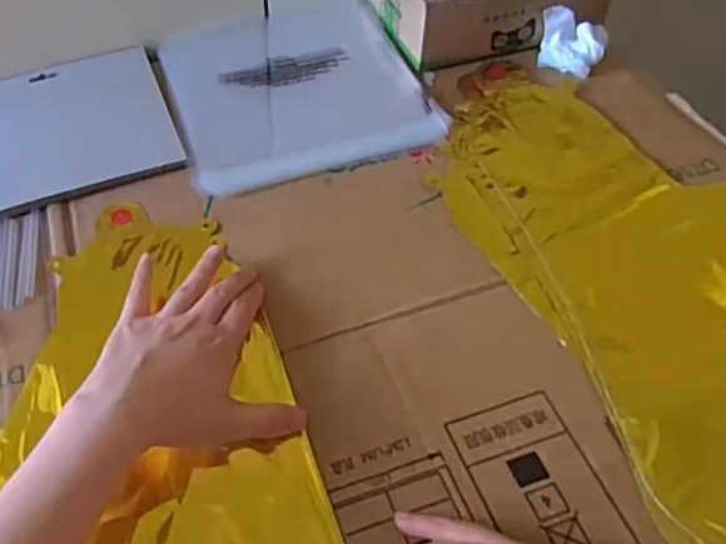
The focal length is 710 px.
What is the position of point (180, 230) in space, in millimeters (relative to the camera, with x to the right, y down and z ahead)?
(-137, -31, 518)

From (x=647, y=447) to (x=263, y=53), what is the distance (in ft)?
1.43

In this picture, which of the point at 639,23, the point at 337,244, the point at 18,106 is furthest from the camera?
the point at 639,23

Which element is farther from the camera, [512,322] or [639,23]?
[639,23]

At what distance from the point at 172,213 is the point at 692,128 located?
0.42 m

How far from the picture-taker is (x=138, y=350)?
1.317 ft

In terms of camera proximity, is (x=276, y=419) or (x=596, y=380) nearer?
(x=276, y=419)

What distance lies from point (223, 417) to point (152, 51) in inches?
15.36

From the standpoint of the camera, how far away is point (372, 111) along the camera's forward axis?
1.951 ft

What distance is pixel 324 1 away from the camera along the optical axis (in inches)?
27.49

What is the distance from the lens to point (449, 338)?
0.48m

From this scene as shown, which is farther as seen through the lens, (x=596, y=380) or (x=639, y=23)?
(x=639, y=23)

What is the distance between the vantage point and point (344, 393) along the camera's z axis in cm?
45.7

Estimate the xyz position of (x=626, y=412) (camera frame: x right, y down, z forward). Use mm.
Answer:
(148, 78, 462)

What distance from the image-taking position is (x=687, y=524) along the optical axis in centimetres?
43.1

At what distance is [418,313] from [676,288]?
16.5 centimetres

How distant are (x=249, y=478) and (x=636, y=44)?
2.421 ft

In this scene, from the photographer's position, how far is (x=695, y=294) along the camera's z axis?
0.50m

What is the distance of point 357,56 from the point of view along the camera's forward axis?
63.6cm

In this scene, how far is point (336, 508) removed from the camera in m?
0.42

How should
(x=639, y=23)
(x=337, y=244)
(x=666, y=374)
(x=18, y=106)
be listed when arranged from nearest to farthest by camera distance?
(x=666, y=374), (x=337, y=244), (x=18, y=106), (x=639, y=23)

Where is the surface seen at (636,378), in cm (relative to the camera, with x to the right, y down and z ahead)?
(15.8, 5.9, 47.0)

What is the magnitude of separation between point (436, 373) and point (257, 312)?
119 millimetres
